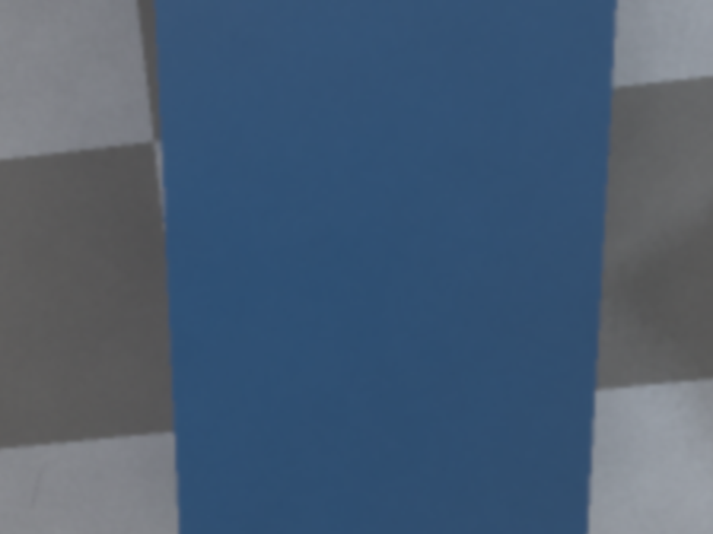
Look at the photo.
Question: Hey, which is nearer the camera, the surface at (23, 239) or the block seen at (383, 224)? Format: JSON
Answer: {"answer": "block seen at (383, 224)"}

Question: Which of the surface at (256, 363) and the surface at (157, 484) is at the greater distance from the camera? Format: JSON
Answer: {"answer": "surface at (157, 484)"}

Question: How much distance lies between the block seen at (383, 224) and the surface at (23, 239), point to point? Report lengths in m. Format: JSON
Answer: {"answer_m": 0.06}

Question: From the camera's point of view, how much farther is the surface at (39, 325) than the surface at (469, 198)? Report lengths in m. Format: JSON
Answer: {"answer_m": 0.04}

